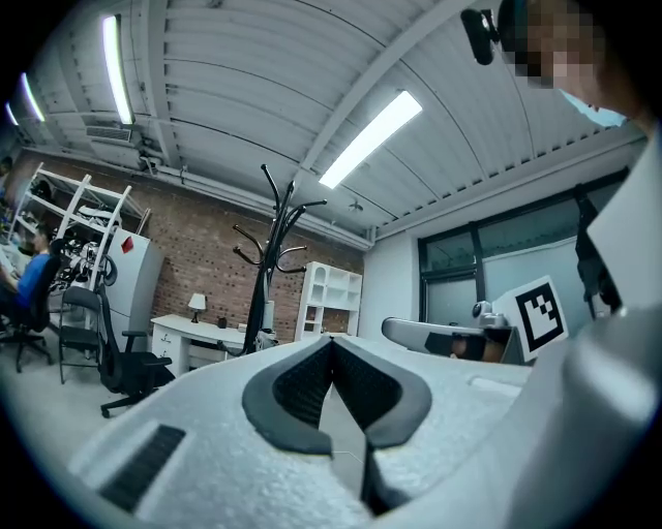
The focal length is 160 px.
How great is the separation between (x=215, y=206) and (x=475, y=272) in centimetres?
384.0

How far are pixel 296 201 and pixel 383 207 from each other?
145.3 cm

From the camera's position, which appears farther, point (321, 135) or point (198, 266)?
point (198, 266)

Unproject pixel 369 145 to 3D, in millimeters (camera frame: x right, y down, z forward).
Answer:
(324, -976, 1116)

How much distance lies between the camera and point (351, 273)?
2665 mm

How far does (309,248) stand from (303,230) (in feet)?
1.09

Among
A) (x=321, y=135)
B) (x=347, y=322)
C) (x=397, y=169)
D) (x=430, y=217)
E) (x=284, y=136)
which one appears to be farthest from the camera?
(x=347, y=322)

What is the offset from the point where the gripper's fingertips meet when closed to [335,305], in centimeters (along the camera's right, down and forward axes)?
(6.4, 64.9, 230.5)

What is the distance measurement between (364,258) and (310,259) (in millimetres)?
1181

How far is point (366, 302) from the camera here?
280.9 centimetres

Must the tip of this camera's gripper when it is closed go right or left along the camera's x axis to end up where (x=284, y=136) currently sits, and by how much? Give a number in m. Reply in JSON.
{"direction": "left", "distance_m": 0.511}

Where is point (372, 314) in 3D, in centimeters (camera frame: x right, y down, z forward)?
(73.5, 94.5, 261.9)

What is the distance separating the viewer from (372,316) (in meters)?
2.59

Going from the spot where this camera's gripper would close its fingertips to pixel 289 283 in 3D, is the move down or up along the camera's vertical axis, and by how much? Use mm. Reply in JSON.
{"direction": "down", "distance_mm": 302}

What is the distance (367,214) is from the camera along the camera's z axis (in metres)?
2.62

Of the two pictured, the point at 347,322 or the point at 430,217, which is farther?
the point at 347,322

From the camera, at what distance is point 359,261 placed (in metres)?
3.19

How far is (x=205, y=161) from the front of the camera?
5.567 ft

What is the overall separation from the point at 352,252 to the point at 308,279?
3.962 ft

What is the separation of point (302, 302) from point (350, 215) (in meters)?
1.71

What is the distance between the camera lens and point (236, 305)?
6.399 feet

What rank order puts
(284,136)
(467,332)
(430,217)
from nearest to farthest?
(467,332)
(284,136)
(430,217)

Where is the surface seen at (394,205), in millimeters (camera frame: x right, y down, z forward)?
(1001, -887, 2289)

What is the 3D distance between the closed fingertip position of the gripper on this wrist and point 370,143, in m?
1.47

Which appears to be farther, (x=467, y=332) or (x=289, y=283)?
(x=289, y=283)

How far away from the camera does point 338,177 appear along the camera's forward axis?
4.935 ft

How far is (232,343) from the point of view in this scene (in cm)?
134.8
